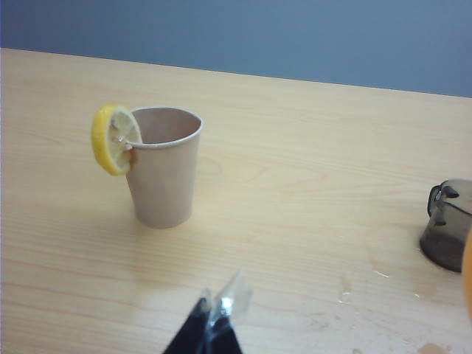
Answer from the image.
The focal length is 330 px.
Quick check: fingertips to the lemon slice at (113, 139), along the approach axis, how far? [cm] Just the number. 15.9
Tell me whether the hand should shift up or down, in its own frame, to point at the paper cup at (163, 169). down
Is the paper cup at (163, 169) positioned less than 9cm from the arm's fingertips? no
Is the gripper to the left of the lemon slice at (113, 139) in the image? no
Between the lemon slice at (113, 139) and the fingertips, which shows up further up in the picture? the lemon slice at (113, 139)
